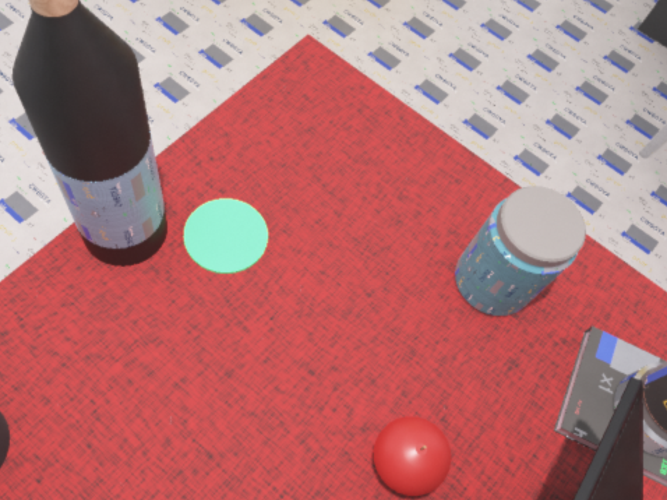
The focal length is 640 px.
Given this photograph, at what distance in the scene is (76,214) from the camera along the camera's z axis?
0.566m

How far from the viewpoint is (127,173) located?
20.30 inches

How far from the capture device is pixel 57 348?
1.946ft

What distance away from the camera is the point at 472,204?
2.421 ft

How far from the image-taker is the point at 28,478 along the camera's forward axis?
0.537 m

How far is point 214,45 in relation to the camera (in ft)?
5.842

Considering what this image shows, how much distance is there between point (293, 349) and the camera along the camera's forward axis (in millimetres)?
627

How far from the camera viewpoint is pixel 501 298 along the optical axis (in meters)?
0.634

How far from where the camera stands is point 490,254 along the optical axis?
0.601 meters
